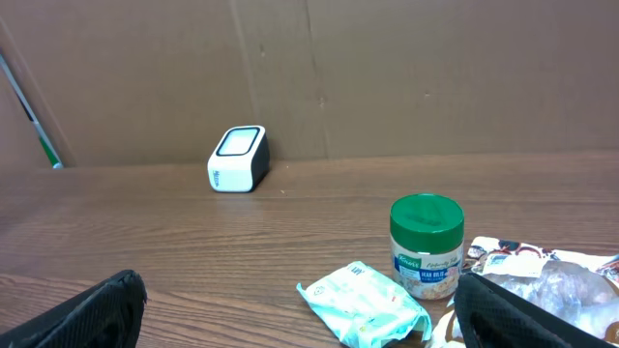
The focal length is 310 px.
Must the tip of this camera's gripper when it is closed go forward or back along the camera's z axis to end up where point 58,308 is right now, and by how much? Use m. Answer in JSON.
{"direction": "back", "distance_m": 0.028}

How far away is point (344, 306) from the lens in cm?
28.4

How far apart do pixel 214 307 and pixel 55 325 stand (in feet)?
0.992

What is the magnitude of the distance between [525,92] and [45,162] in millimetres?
1241

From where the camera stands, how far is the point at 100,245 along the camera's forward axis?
485mm

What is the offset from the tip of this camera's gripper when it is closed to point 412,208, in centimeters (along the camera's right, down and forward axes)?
(10.2, 0.0, 20.7)

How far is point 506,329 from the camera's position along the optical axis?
2.90 inches

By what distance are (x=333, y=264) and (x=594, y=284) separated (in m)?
0.233

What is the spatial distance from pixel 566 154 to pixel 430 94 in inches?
9.48

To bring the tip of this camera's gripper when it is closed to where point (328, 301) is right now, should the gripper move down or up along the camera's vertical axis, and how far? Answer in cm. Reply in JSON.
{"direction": "down", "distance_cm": 8.6}

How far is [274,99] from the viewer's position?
0.634 metres

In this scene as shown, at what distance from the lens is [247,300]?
13.33 inches

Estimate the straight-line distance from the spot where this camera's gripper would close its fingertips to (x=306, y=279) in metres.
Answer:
0.273

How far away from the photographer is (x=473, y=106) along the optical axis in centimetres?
53.7

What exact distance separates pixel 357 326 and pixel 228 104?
1.761 feet

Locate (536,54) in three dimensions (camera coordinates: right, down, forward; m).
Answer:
(0.355, -0.182, 0.480)

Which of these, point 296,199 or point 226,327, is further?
point 296,199

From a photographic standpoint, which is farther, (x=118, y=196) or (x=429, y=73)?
(x=118, y=196)

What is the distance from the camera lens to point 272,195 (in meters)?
0.545

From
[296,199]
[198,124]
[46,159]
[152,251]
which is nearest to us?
[152,251]

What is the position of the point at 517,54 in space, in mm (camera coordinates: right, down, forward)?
(330, -185, 486)

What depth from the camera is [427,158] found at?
585mm

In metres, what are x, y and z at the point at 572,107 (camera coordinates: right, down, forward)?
(0.427, -0.104, 0.499)

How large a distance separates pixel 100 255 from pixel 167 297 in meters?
0.176

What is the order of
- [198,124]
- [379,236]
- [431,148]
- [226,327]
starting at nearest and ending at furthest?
[226,327] < [379,236] < [431,148] < [198,124]

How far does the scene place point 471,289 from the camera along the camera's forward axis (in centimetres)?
8.8

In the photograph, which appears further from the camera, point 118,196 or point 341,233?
point 118,196
